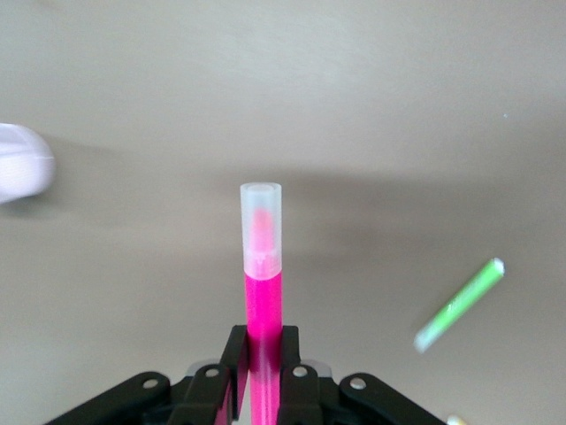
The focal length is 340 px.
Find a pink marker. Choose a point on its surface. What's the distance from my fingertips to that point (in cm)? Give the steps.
Where the fingertips would meet: at (264, 346), depth ≈ 16.4 cm
Pink marker: at (260, 197), depth ≈ 12.7 cm
Forward = object depth − fingertip depth = 12.7 − 16.4 = -3.7 cm
Right of the fingertips ≈ 0.1 cm
Down from the fingertips ≈ -6.9 cm
Distance = √(forward² + right² + down²) = √((-3.7)² + 0.1² + (-6.9)²) = 7.8 cm
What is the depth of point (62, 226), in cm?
40.2
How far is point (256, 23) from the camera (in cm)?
32.0
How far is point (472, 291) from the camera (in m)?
0.37
